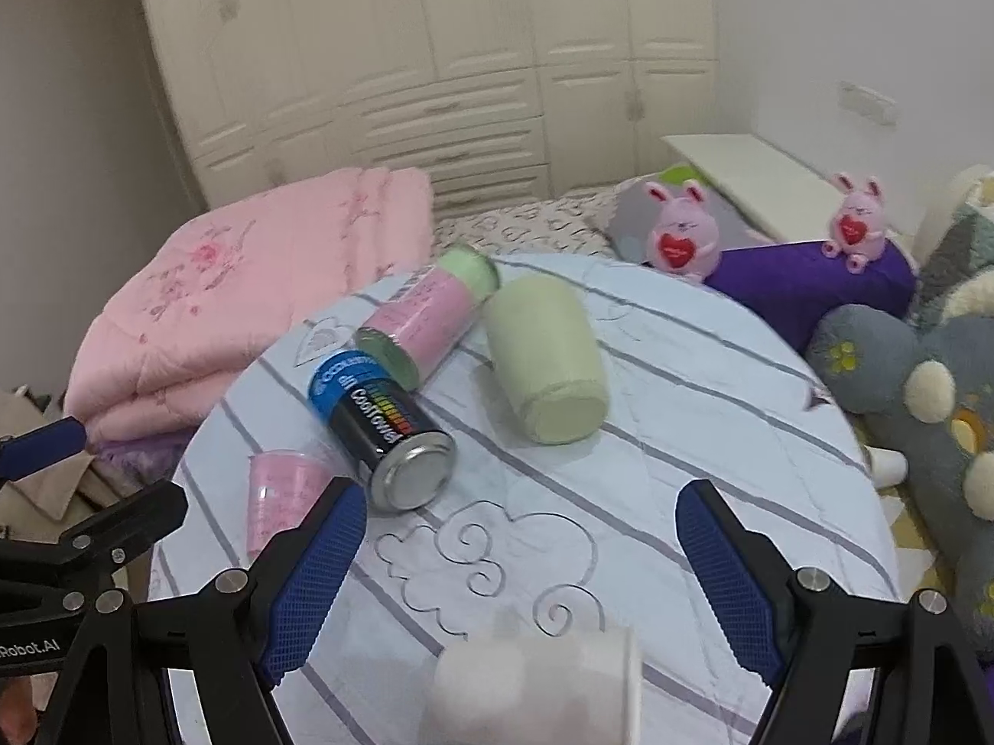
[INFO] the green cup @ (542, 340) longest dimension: 4.7 inches
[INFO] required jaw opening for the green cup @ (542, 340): 2.7 inches
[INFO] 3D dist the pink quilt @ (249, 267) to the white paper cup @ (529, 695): 43.1 inches
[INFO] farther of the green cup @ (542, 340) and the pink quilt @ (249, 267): the pink quilt
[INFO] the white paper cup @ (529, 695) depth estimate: 6.0 inches
